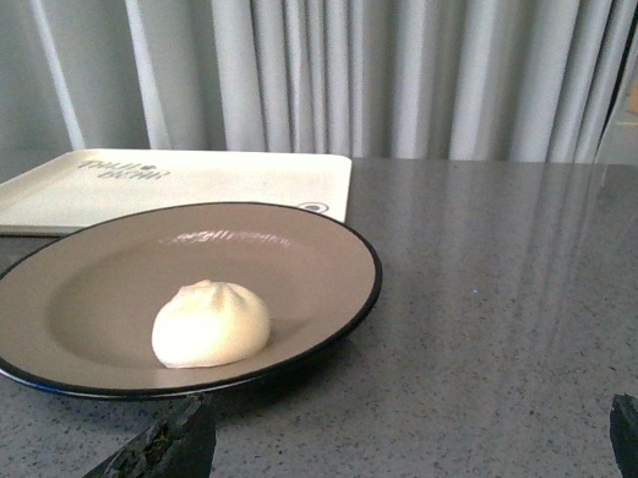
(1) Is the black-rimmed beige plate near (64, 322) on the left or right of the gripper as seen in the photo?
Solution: The answer is left.
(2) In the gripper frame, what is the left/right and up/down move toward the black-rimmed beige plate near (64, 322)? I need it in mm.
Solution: The in-plane displacement from the gripper axis to the black-rimmed beige plate near (64, 322) amounts to 176mm to the left and 77mm down.
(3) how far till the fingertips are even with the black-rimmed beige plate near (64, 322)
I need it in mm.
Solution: The black-rimmed beige plate near (64, 322) is 151mm ahead.
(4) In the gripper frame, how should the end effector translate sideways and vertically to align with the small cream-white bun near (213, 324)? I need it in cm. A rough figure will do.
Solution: The alignment correction needed for the small cream-white bun near (213, 324) in gripper coordinates is 8cm to the left and 5cm down.
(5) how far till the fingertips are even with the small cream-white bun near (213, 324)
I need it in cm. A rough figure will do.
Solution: The small cream-white bun near (213, 324) is 11cm ahead.
